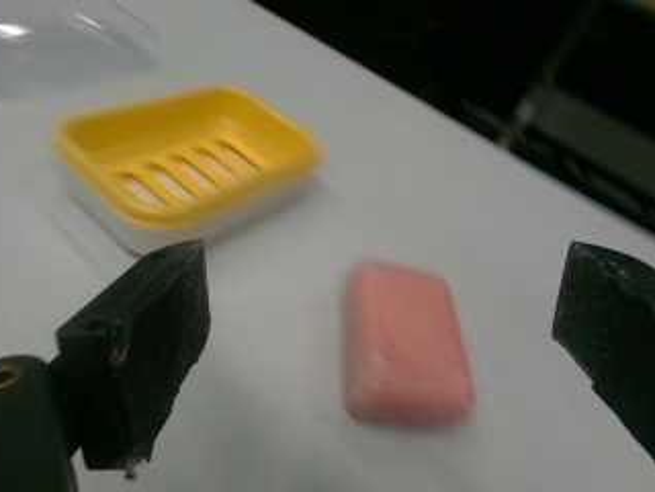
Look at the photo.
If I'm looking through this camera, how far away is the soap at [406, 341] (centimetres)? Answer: 19.5
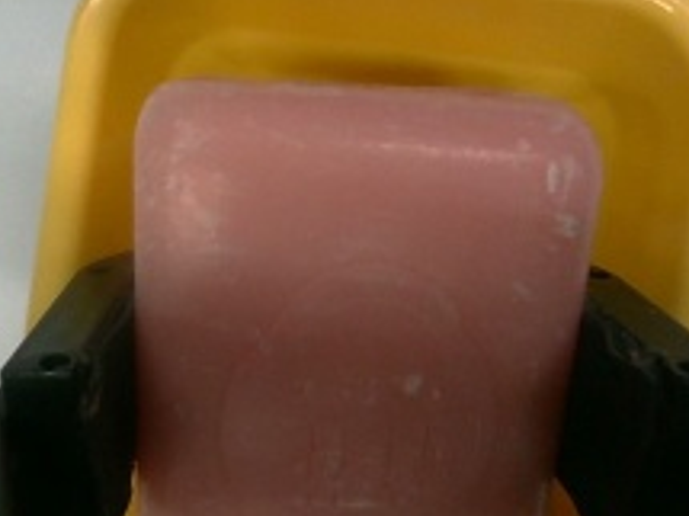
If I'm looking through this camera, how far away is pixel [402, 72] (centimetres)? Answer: 10.0
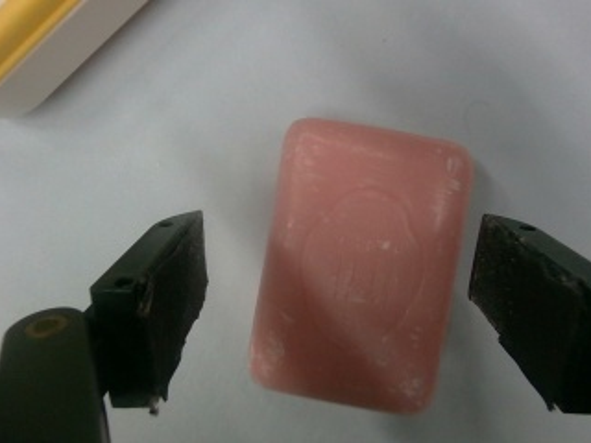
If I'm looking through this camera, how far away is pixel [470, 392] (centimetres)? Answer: 13.5
